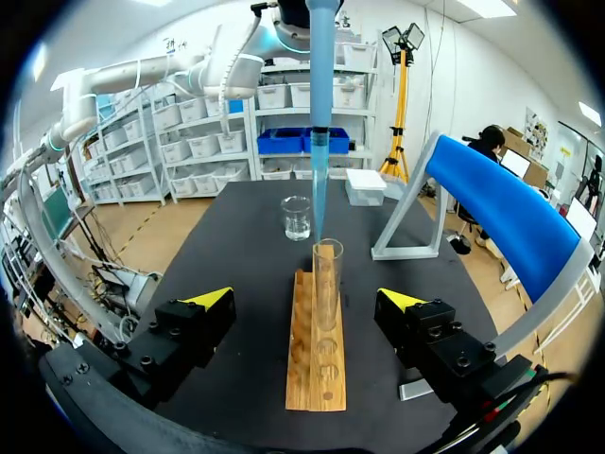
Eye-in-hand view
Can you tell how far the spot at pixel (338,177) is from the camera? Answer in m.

approximately 1.980 metres

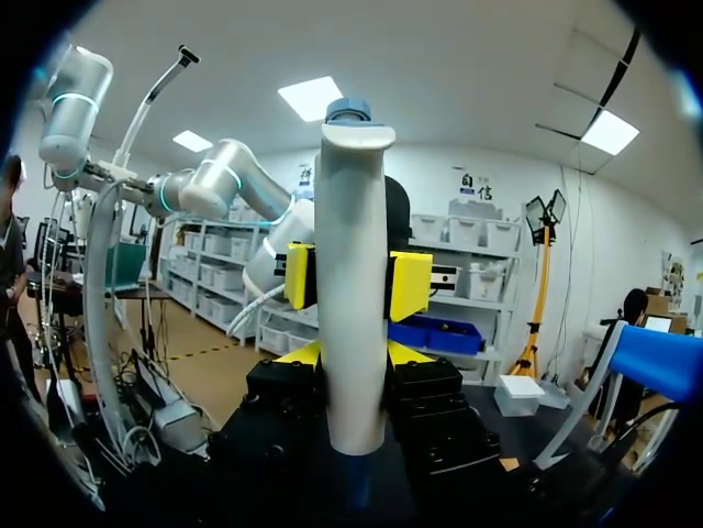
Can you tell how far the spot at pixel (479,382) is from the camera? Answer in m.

approximately 1.638 metres

